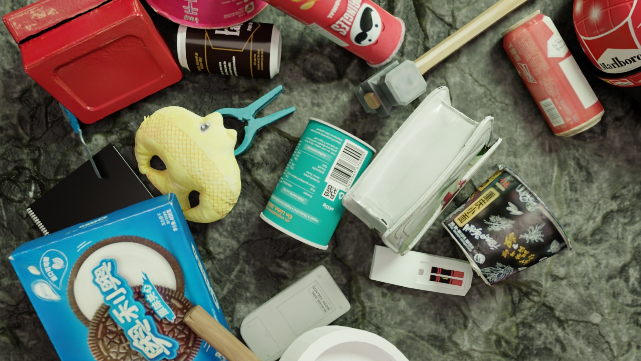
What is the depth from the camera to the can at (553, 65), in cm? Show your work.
Edge pixels: (519, 20), (584, 131)
Actual size across the line of sight ≈ 17.5 cm
Apparent size = sqrt((584 - 519)^2 + (131 - 20)^2) = 129 px
Focal length ≈ 460 px
Depth = focal length * actual size / apparent size = 460 * 17.5 / 129 = 62.4 cm
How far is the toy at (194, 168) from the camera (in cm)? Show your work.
Edge pixels: (187, 110), (187, 220)
Actual size across the line of sight ≈ 14.7 cm
Apparent size = 220 - 110 = 110 px
Depth = focal length * actual size / apparent size = 460 * 14.7 / 110 = 61.5 cm
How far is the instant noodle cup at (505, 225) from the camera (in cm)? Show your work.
Edge pixels: (500, 164), (569, 249)
Actual size across the line of sight ≈ 14.4 cm
Apparent size = sqrt((569 - 500)^2 + (249 - 164)^2) = 109 px
Depth = focal length * actual size / apparent size = 460 * 14.4 / 109 = 60.8 cm
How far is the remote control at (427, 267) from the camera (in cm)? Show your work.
Edge pixels: (371, 262), (471, 281)
Actual size across the line of sight ≈ 14.5 cm
Apparent size = sqrt((471 - 371)^2 + (281 - 262)^2) = 102 px
Depth = focal length * actual size / apparent size = 460 * 14.5 / 102 = 65.4 cm
